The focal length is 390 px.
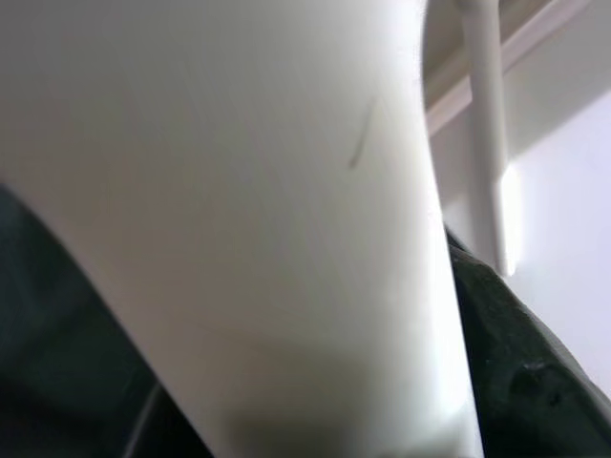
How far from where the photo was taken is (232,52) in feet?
0.134

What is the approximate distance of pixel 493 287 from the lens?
6.2 centimetres

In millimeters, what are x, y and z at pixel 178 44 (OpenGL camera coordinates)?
(-13, 19, -41)

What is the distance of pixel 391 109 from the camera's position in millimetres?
45

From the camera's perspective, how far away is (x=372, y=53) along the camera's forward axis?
43 mm

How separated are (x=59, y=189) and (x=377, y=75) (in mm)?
38

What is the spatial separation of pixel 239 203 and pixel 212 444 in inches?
1.62

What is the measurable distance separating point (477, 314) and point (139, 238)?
0.051 m

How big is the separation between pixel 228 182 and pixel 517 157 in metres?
0.526

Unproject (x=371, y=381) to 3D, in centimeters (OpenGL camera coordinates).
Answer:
(1.0, -2.3, -5.8)

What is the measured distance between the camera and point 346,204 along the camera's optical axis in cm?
4.6

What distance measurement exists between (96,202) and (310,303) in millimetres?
29

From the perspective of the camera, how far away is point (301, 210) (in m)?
0.045

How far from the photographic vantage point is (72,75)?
4.1 cm

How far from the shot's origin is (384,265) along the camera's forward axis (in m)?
0.051

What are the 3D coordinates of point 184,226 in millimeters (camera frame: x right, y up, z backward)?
(-14, 0, -45)

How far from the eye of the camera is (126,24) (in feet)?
0.132
